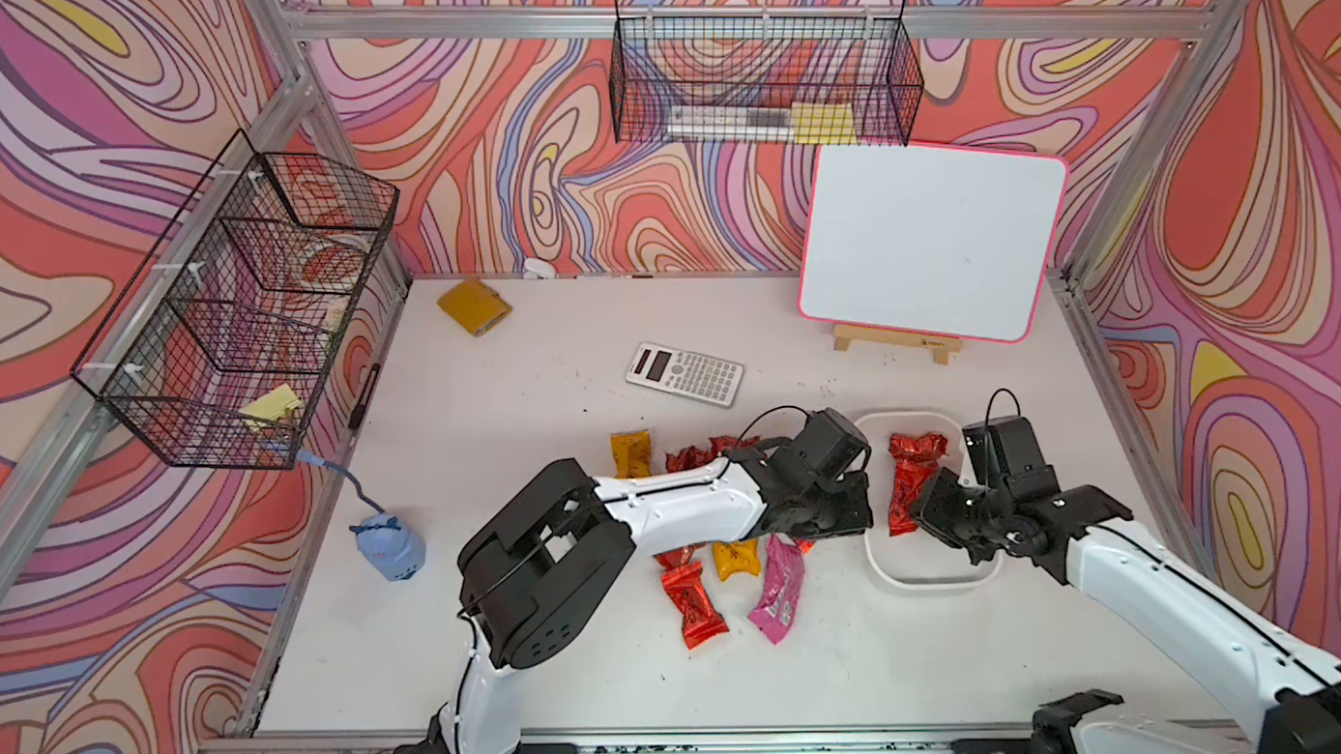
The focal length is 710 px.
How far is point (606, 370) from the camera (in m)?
1.09
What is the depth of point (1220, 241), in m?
0.91
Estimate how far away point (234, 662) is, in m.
0.83
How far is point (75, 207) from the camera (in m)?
0.63
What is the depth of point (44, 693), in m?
0.60
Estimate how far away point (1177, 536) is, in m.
0.95
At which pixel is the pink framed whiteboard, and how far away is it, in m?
(941, 240), 1.042 m
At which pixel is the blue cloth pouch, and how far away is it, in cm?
(393, 548), 84.2 cm
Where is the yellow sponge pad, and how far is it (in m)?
(472, 304), 1.181 m
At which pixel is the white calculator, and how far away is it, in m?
(673, 372), 1.082 m
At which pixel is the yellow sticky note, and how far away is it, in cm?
(281, 401), 72.7 cm
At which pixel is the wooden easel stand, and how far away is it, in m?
(944, 349), 1.076 m
